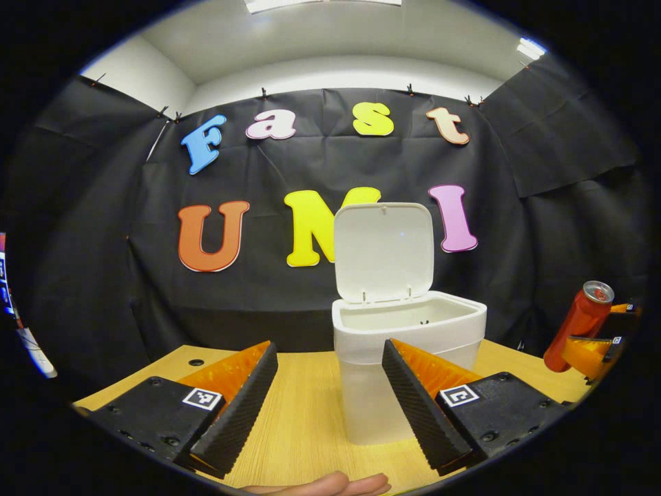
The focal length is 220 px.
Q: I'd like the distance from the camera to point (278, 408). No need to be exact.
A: 32 cm
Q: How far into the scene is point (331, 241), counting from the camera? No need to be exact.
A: 74 cm
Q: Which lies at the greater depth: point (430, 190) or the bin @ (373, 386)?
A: Point (430, 190)
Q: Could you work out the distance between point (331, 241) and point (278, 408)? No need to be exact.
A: 58 cm
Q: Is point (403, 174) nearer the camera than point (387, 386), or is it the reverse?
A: Point (387, 386)
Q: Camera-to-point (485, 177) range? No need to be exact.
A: 71 cm
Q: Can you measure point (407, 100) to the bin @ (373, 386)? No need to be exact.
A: 132 cm
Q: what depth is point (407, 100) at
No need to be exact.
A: 87 cm
